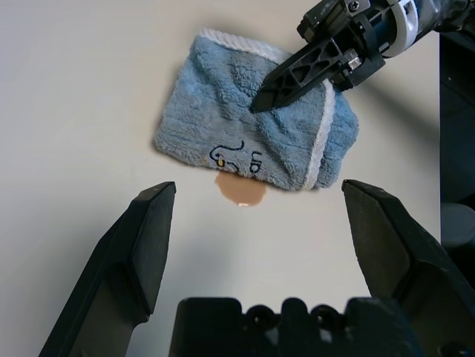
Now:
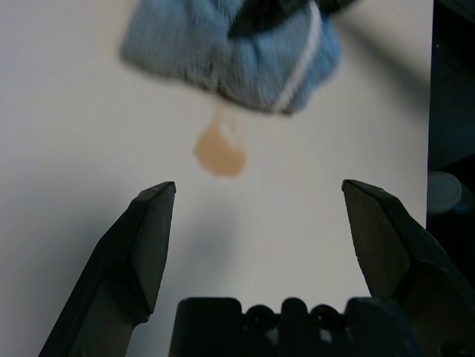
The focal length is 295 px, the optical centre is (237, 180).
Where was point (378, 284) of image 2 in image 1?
on the gripper
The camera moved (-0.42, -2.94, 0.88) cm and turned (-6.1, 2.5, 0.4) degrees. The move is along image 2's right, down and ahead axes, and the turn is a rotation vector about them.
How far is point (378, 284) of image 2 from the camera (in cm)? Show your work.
Same point in image 1: it moves with the camera, so can't triangulate
Depth ≈ 9.2 cm
